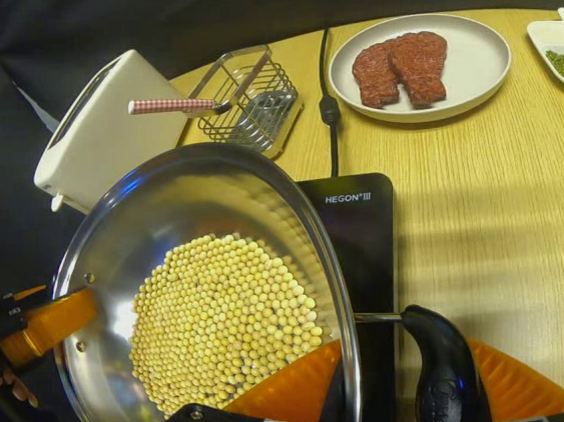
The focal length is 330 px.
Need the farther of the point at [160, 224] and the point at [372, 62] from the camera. the point at [372, 62]
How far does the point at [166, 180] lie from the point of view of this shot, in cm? 22.2 cm
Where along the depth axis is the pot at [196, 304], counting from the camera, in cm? 22.8 cm
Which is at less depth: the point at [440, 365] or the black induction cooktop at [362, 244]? the point at [440, 365]
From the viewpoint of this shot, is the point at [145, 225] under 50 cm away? yes
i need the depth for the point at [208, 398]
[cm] 18.3 cm
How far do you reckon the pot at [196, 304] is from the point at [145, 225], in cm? 8.1 cm
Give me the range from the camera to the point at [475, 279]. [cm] 20.0 cm
